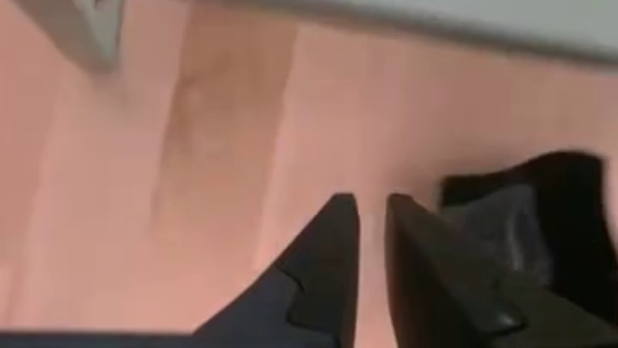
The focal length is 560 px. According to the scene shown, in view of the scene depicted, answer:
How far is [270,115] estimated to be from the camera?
0.26 metres

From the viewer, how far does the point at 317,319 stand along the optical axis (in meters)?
0.06

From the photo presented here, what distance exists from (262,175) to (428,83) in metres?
0.09

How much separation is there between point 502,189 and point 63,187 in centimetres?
19.7

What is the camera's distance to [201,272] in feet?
0.81

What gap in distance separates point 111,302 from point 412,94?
6.55 inches

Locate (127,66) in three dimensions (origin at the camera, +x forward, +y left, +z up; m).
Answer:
(0.240, 0.078, 0.046)

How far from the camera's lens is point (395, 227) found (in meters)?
0.10

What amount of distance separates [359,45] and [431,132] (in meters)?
0.06

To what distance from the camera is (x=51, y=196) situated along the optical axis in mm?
233

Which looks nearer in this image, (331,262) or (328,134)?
(331,262)

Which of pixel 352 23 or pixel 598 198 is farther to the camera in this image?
pixel 598 198

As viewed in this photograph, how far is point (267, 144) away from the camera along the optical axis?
257mm

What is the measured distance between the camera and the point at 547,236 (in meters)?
0.28

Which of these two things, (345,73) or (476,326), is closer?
(476,326)

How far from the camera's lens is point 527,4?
0.11 metres

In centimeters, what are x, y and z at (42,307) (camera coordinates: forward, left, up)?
(23.3, 10.8, -5.4)
